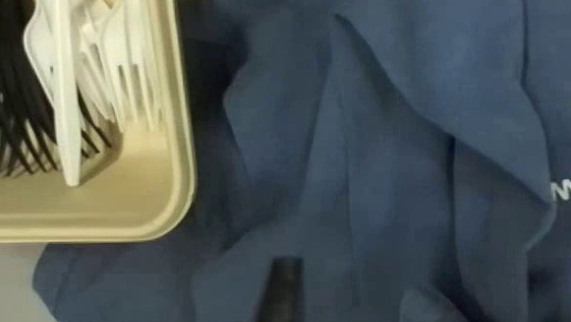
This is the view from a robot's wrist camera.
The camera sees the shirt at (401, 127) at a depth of 25 cm.
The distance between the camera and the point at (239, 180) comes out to 28 cm.
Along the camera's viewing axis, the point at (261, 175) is 28 cm out.
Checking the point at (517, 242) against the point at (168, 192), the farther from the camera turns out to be the point at (168, 192).
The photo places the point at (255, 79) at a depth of 27 cm.
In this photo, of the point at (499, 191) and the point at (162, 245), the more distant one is the point at (162, 245).
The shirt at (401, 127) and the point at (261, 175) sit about 6 cm from each other.
